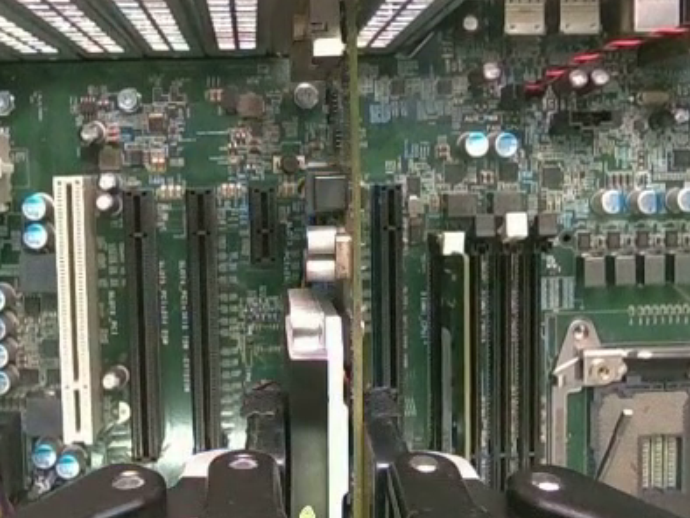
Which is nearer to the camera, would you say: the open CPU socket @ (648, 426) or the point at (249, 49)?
point at (249, 49)
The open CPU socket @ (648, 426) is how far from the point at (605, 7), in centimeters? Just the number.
14.3
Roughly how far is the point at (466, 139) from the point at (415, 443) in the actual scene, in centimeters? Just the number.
10.4
